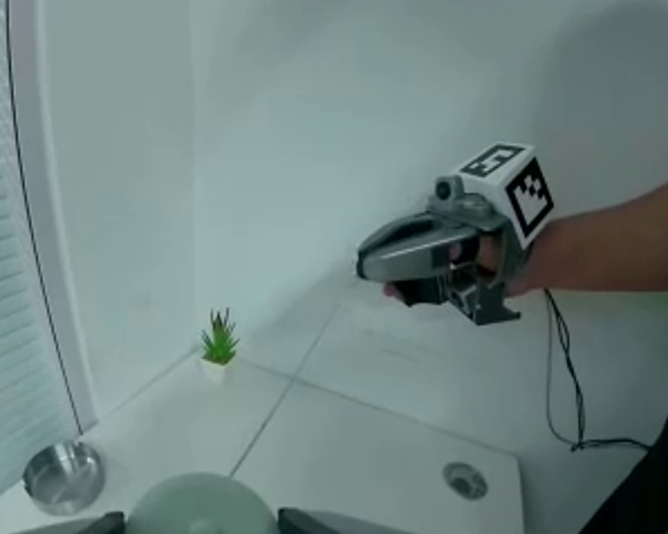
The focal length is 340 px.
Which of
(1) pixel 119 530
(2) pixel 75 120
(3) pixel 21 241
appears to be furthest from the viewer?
(2) pixel 75 120

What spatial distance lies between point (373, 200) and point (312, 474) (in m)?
0.398

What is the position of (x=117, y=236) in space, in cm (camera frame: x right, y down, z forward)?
(-29.2, -5.5, 41.2)

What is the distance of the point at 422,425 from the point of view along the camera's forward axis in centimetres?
57.8

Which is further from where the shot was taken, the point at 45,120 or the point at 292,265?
the point at 292,265

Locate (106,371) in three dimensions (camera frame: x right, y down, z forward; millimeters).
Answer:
(-333, 150, 409)

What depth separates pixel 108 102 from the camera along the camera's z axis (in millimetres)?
367

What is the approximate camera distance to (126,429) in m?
0.403

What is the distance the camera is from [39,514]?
8.77 inches

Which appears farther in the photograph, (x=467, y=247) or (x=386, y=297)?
(x=386, y=297)

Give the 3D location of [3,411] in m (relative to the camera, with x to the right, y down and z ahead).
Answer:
(-0.393, 0.166, 0.252)

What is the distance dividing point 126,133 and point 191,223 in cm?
20.8

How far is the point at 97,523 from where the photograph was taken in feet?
0.190

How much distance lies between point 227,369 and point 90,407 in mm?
250

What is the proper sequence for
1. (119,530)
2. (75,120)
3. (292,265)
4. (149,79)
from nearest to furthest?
(119,530) < (75,120) < (149,79) < (292,265)

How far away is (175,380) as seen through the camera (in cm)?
54.8

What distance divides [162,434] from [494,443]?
0.554 m

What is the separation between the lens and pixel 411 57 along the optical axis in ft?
1.546

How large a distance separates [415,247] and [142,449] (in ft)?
1.419

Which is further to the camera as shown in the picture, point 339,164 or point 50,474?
point 339,164

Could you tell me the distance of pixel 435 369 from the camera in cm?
55.6

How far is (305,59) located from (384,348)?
456 millimetres

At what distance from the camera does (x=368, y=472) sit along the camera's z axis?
1.468 ft
